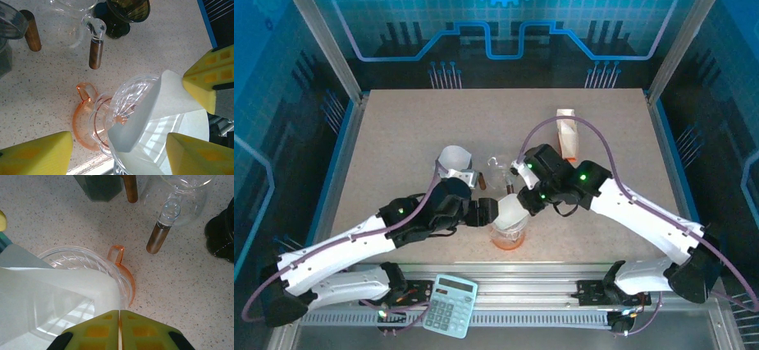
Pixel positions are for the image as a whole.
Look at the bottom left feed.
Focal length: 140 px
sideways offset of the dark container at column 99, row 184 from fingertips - 3.4 cm to the left
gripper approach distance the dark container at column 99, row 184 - 20.7 cm
